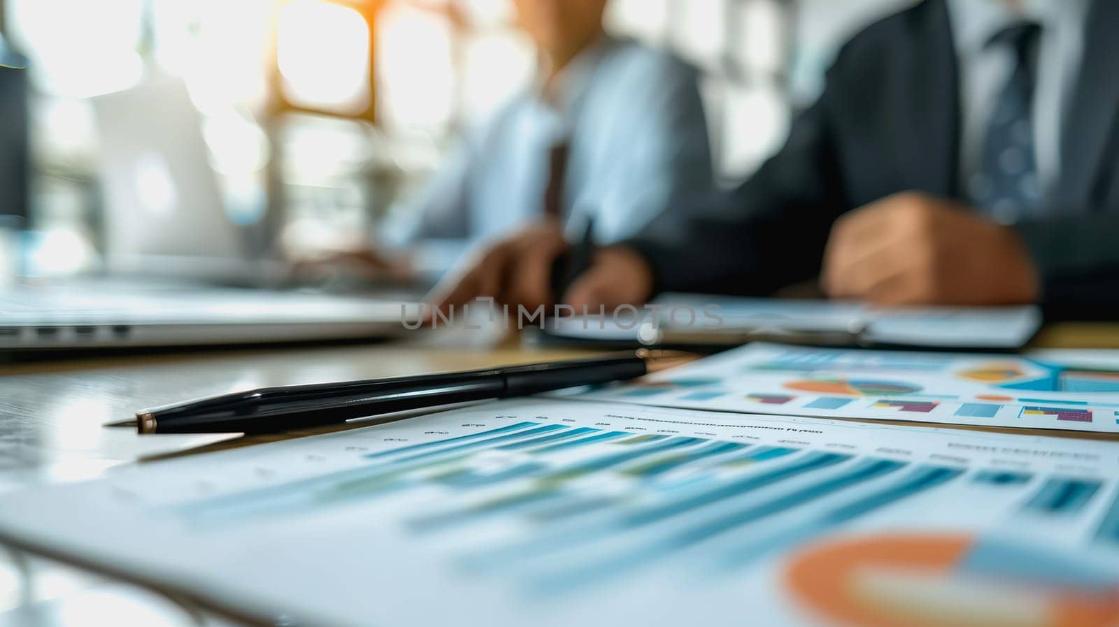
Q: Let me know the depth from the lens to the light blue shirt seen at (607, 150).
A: 1314 mm.
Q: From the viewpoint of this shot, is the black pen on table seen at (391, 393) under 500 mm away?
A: Yep.
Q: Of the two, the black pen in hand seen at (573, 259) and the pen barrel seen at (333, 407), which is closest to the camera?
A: The pen barrel.
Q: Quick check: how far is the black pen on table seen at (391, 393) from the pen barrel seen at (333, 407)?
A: 16 mm.
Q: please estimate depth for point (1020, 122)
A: 811 mm.
